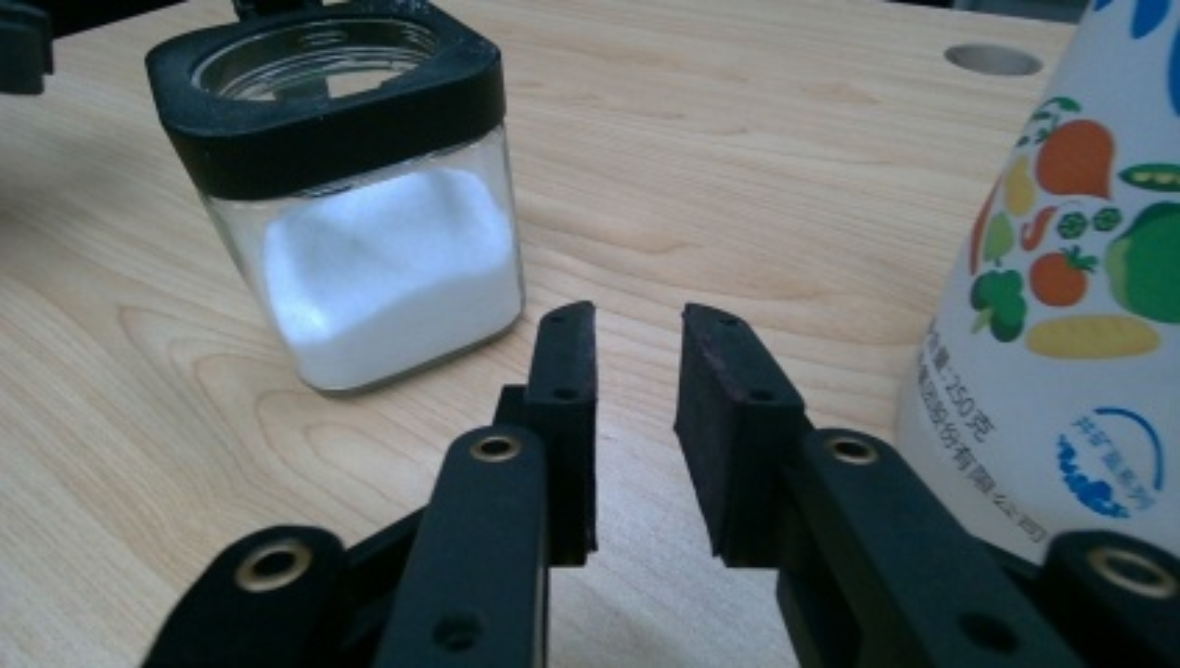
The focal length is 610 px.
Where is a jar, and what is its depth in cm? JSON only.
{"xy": [329, 104], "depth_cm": 12.0}
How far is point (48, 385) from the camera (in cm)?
17.9
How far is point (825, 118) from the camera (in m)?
0.29
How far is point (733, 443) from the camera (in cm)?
7.5
